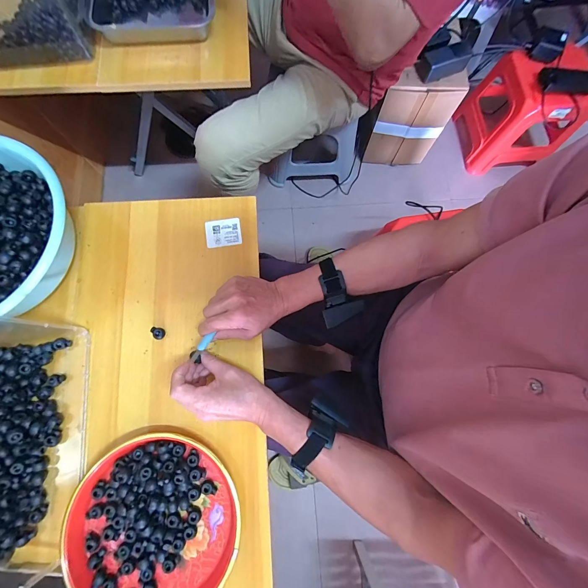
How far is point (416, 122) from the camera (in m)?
0.91
